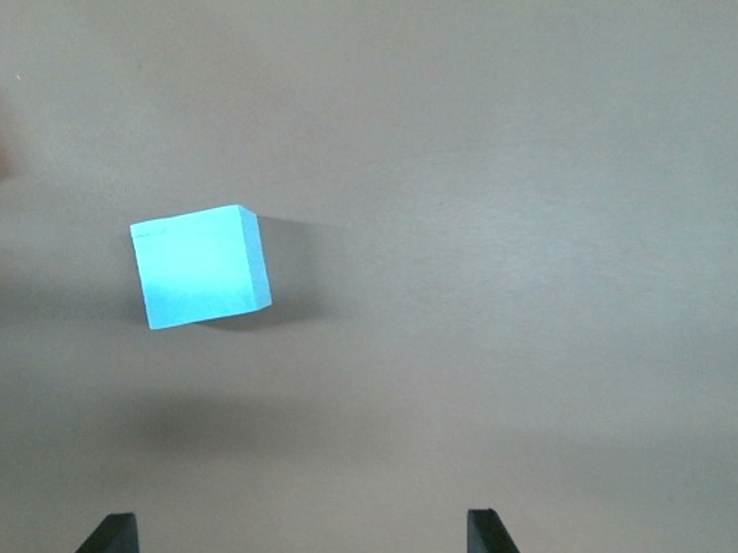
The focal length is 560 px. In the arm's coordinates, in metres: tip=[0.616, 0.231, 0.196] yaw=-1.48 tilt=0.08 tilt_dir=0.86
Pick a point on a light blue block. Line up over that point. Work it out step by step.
Light blue block: pixel (198, 260)
Going straight down, the gripper lands at: (339, 388)
Error right in the image: about -0.071 m
Error up in the image: about 0.082 m
Image right, in the arm's axes = (cos(yaw), sin(yaw)) = (cos(-1.48), sin(-1.48)) = (0.091, -0.996)
Image up, in the arm's axes = (-sin(yaw), cos(yaw)) = (0.996, 0.091)
Move = error right * image right + error up * image up = -0.071 * (0.091, -0.996) + 0.082 * (0.996, 0.091) = (0.075, 0.078) m
Goal = tip + move = (0.616, 0.231) + (0.075, 0.078) = (0.691, 0.309) m
Distance to move = sqrt(0.075^2 + 0.078^2) = 0.108 m
Already lined up (within 0.02 m)? 0.108 >= 0.02, so no
